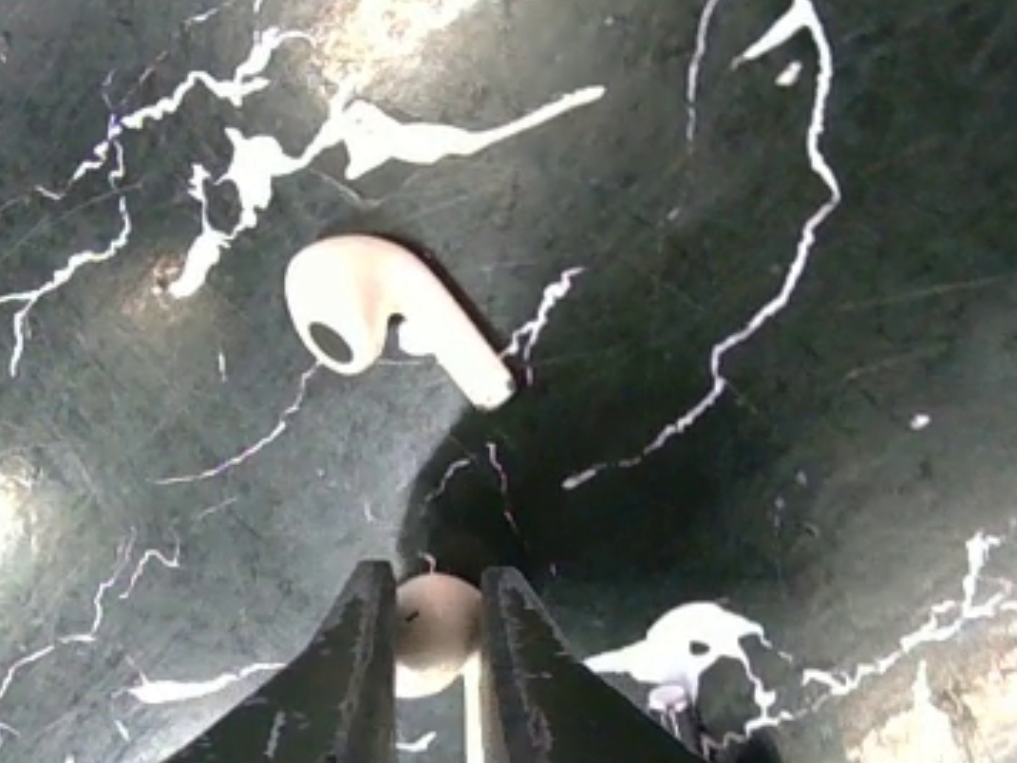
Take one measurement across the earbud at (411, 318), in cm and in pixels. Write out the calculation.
Actual span: about 2.6 cm
Opposite edges: (285, 287), (481, 336)
Span in pixels = sqrt((481 - 285)^2 + (336 - 287)^2) = 202 px
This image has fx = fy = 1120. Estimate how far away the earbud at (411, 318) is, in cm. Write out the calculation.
Depth = focal length * actual span / span in pixels = 1120 * 2.6 / 202 = 14.4 cm
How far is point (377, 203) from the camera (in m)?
0.14
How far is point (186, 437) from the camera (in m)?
0.16
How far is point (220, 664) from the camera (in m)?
0.17
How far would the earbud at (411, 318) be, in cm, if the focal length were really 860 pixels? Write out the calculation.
Depth = focal length * actual span / span in pixels = 860 * 2.6 / 202 = 11.1 cm
